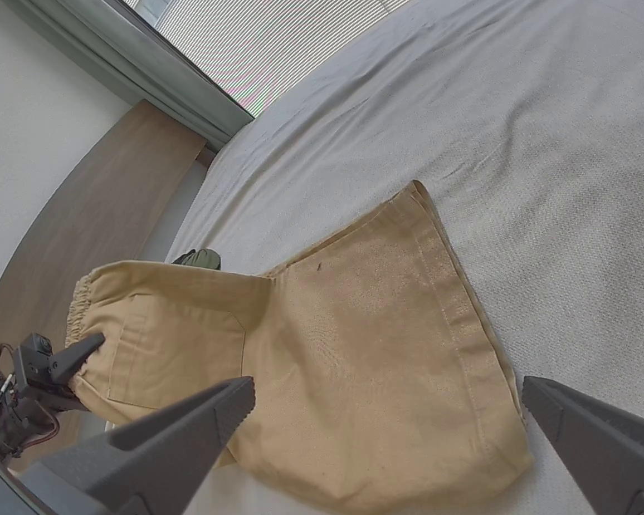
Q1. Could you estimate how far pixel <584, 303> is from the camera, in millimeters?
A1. 122 mm.

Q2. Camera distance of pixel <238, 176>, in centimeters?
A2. 82.8 cm.

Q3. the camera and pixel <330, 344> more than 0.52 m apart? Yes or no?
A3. No.

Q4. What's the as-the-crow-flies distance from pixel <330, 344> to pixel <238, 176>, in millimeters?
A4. 691 mm.

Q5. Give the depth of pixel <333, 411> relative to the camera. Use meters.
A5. 0.225 m.

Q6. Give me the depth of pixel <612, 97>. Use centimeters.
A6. 14.0 cm.

